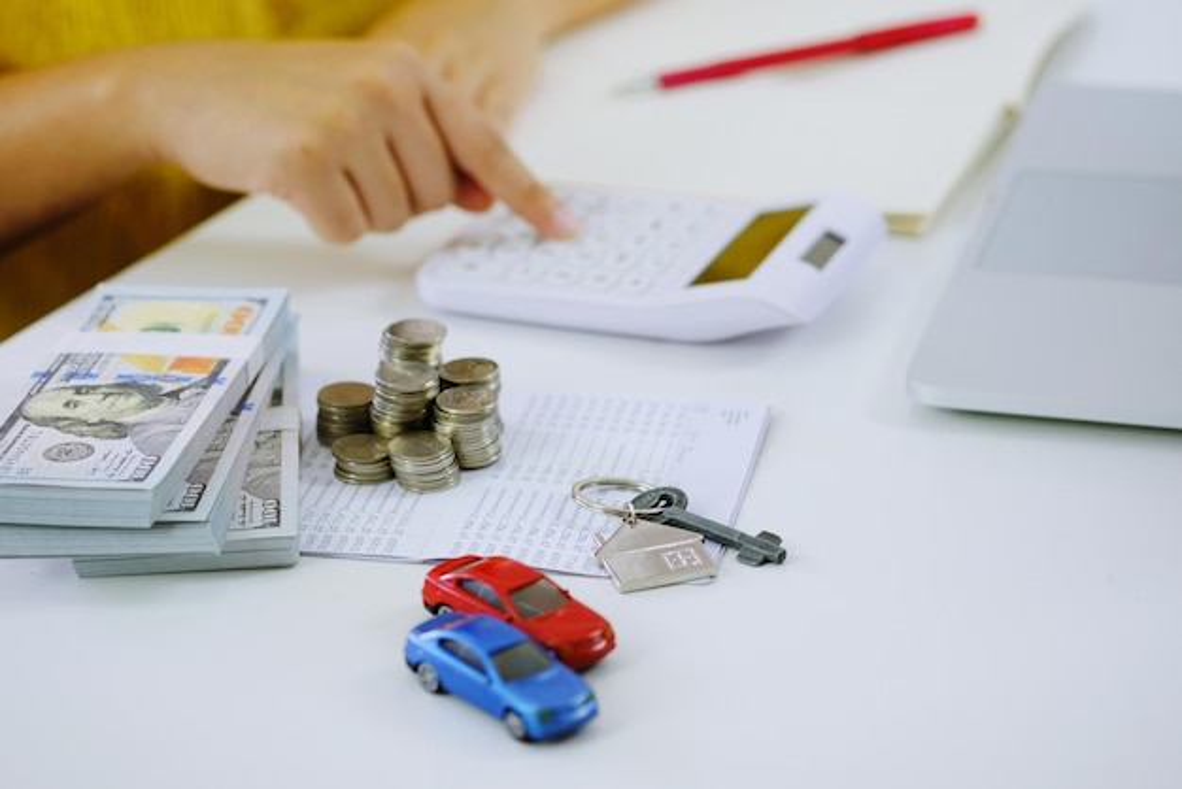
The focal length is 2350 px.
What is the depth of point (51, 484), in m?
0.653
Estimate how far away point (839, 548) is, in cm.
68.1
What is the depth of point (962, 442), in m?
0.736
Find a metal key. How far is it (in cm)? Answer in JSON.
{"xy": [710, 527], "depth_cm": 68.2}
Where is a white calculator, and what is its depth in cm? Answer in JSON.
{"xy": [656, 263], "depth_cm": 83.6}
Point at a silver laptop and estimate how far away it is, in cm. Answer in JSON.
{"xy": [1071, 268], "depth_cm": 80.6}
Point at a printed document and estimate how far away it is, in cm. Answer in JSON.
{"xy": [542, 480], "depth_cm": 71.7}
